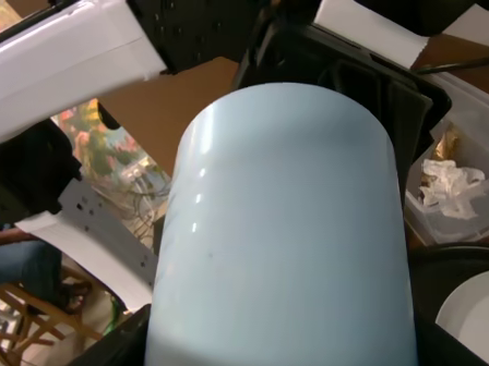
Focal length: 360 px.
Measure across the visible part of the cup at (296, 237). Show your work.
True size ≈ 6.0 cm
Edge pixels: (163, 237), (404, 237)
Size in the image = 404 − 163 = 241 px
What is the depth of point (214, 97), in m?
0.886
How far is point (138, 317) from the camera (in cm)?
8.2
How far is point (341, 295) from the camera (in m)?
0.069
